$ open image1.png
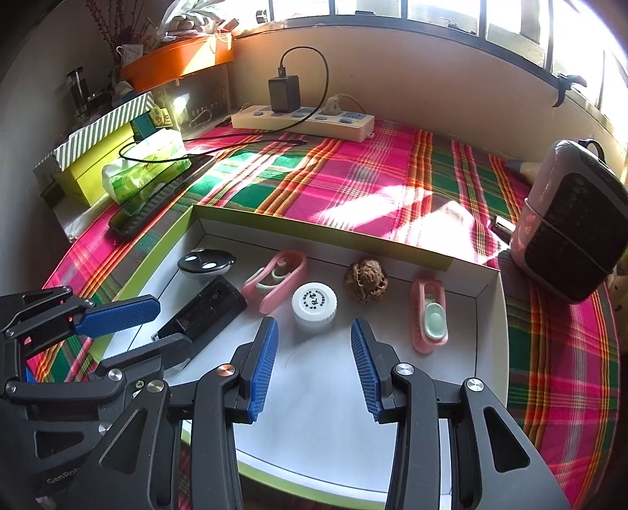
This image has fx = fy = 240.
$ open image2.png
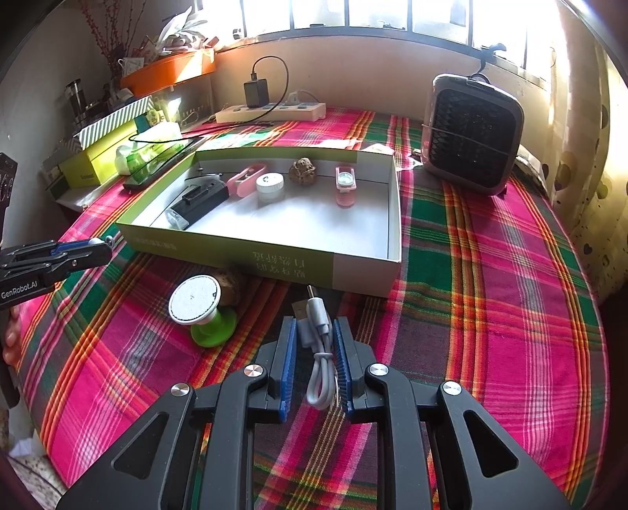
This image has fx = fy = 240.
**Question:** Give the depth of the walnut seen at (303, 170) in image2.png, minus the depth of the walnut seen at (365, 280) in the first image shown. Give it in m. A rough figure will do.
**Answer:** 0.08 metres

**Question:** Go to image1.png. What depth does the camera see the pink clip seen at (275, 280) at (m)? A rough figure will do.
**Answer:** 0.16 metres

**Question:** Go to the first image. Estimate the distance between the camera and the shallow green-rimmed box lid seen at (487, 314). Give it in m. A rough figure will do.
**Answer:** 0.13 metres

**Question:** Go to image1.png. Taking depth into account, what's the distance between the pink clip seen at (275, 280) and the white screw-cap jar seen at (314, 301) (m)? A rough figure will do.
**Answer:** 0.03 metres

